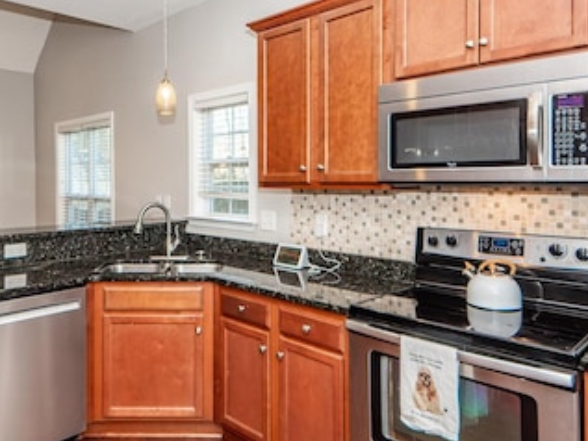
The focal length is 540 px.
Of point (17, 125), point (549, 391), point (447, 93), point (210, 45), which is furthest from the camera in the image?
point (17, 125)

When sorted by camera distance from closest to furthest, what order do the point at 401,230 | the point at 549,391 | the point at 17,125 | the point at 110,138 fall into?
the point at 549,391
the point at 401,230
the point at 110,138
the point at 17,125

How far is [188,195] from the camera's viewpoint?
4.00 metres

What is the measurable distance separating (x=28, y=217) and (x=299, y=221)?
467 centimetres

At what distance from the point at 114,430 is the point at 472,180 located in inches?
89.9

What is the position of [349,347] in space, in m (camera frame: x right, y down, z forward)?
(0.22, 0.51, 2.17)

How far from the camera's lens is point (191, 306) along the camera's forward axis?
2857 millimetres

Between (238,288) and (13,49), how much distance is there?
5.18 meters

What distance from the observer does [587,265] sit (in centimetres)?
215

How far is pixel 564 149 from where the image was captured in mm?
1903

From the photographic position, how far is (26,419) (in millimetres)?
2545

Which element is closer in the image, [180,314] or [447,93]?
[447,93]

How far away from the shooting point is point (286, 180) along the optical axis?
2812mm

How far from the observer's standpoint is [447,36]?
7.26ft

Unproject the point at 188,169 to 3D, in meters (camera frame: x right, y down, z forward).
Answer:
(-0.80, -0.38, 3.99)

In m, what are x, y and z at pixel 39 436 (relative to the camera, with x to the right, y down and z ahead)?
(-1.29, 1.09, 2.61)

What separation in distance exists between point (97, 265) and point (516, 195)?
7.60ft

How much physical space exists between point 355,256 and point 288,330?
0.67 metres

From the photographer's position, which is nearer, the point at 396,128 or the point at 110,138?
the point at 396,128

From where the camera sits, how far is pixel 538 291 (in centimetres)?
222

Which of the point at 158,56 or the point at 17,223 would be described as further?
the point at 17,223

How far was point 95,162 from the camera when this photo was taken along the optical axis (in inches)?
210

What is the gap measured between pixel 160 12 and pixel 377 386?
129 inches
